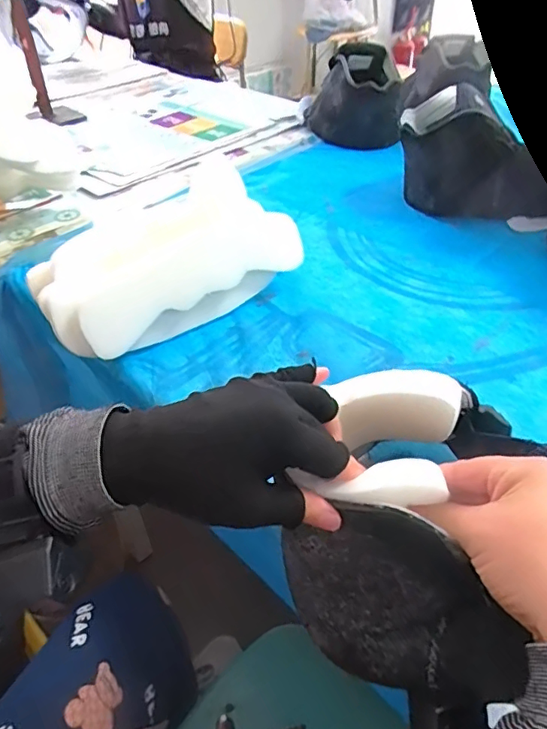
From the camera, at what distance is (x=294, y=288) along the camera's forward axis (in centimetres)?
68.6

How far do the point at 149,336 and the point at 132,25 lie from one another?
1.99 metres

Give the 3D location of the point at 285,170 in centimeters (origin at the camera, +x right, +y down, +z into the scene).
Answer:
(2.1, -35.1, 96.8)

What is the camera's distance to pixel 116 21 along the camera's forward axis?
2.11m

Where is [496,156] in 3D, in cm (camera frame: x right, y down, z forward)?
(32.0, -29.9, 76.6)

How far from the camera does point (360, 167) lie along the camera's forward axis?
99.6 centimetres

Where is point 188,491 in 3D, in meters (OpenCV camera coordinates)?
(-0.047, 0.071, 0.295)

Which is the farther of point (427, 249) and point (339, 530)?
point (427, 249)

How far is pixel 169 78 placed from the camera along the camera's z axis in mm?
1506

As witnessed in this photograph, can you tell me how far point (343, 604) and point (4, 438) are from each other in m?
0.22

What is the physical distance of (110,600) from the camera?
59.7 cm

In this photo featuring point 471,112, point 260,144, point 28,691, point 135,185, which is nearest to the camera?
point 28,691

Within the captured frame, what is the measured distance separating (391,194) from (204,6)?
64.09 inches

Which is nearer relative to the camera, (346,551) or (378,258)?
(346,551)

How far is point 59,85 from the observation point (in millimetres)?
1508

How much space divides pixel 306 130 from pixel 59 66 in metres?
1.01

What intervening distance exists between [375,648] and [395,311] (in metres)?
0.40

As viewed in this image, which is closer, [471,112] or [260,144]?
[471,112]

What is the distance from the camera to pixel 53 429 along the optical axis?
0.29 meters

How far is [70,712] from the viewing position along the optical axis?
49.7cm

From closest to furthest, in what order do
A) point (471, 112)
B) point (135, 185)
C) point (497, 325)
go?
point (497, 325), point (471, 112), point (135, 185)

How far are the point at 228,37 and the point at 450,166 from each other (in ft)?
6.04

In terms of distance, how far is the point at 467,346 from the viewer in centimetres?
59.3
